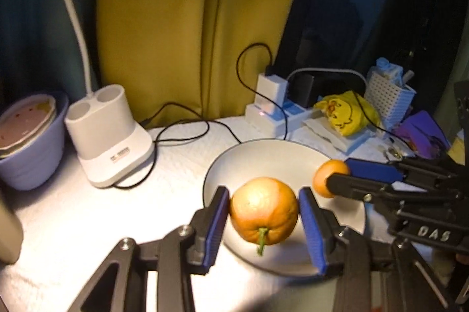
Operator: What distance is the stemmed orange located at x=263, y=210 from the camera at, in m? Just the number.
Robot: 0.101
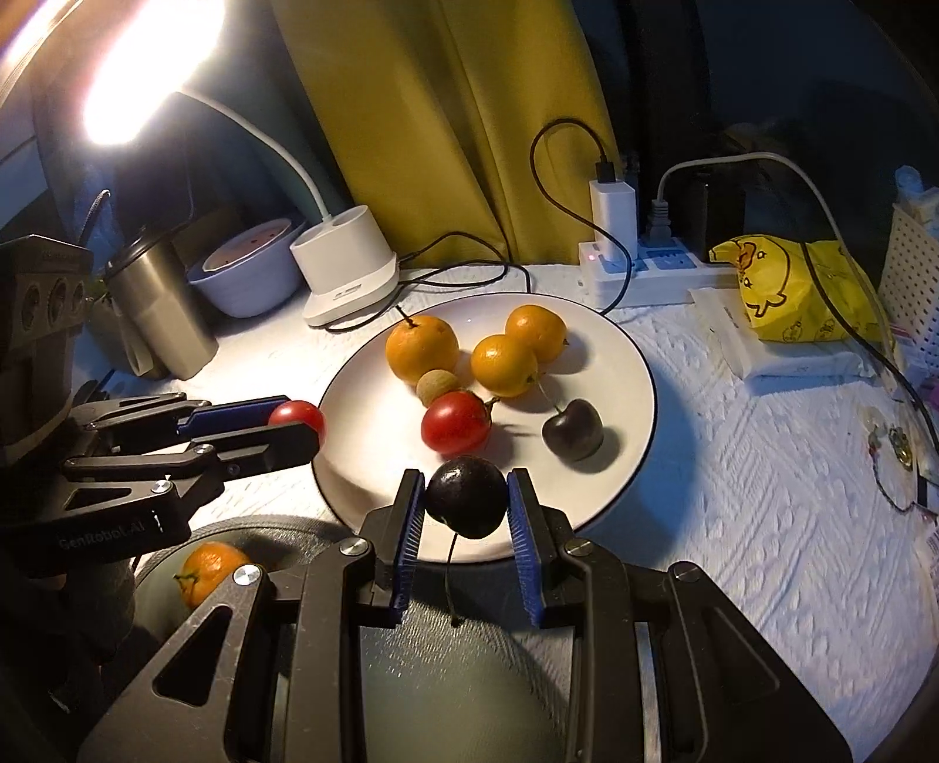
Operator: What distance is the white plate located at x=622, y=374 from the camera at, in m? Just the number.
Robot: 0.175
